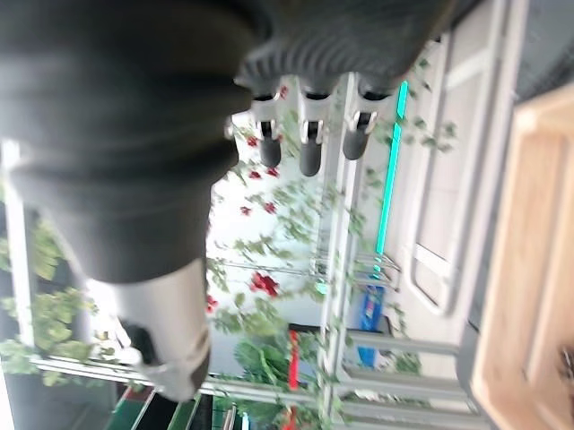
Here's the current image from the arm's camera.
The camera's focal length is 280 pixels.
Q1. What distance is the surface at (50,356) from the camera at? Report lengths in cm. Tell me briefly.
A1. The depth is 89.3 centimeters.

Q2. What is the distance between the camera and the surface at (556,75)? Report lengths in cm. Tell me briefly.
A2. Somewhere near 38.0 centimeters.

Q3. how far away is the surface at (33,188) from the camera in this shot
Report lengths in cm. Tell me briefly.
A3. 5.0 centimeters.

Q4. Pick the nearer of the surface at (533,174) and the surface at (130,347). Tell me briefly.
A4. The surface at (130,347).

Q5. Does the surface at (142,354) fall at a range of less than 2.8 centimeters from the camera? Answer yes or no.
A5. No.

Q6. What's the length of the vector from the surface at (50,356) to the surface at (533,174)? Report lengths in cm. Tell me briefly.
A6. I get 123.4 centimeters.

